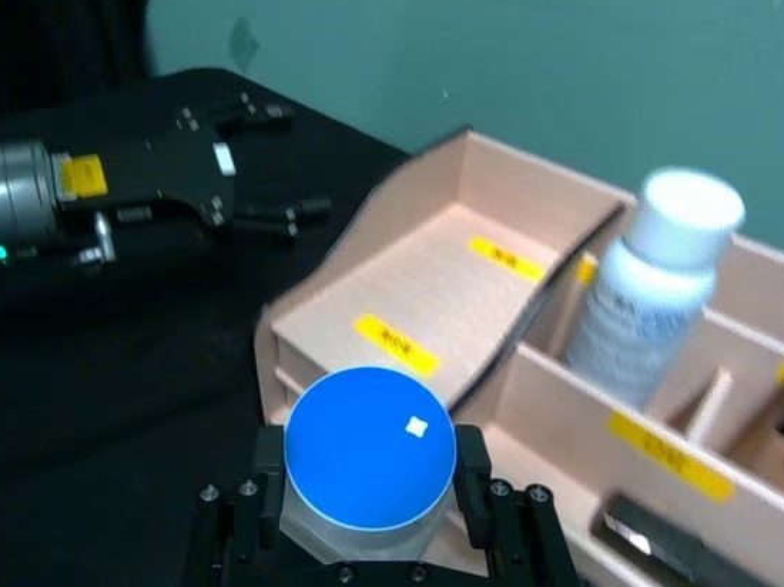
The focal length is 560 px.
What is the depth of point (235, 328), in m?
0.412
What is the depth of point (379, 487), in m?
0.148
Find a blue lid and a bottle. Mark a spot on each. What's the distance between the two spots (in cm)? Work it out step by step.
Blue lid: at (368, 435), depth ≈ 15.6 cm
Bottle: at (653, 285), depth ≈ 21.6 cm
Gap in the image plane ≈ 12.0 cm
Depth gap = 21.6 − 15.6 = 6.0 cm
Straight-line distance = √(gap in the image plane² + depth gap²) = √(12.0² + 6.0²) = 13.4 cm
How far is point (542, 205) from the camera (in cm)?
34.7
